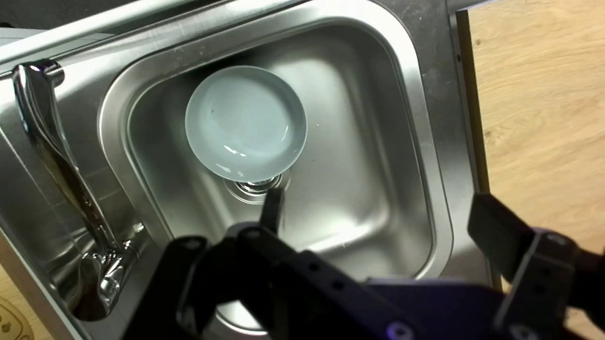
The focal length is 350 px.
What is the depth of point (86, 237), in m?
0.526
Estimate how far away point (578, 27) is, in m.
0.476
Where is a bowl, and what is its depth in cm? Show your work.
Pixel: (246, 123)
Opposite edges: (202, 81), (289, 167)
Size in the image = sqrt((289 - 202)**2 + (167 - 81)**2) = 122 px
Actual size ~ 18.4 cm
Distance from the camera = focal length * actual size / size in the image = 350 * 18.4 / 122 = 52.8 cm
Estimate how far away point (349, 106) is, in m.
0.579
